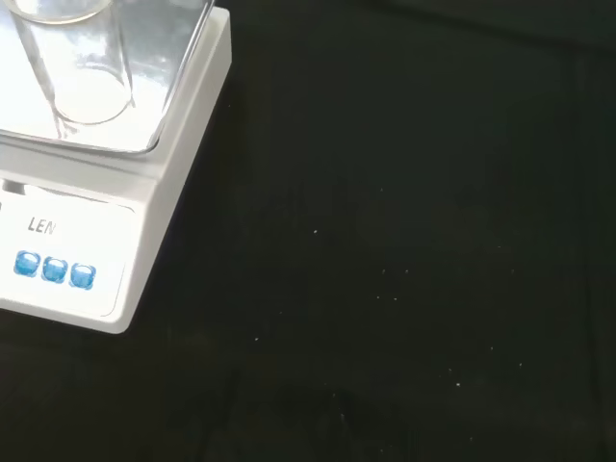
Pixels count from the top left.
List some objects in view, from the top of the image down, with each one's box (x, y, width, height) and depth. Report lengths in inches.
- white digital scale: [0, 0, 231, 334], 13.5 in
- clear glass beaker: [4, 0, 128, 124], 12.3 in

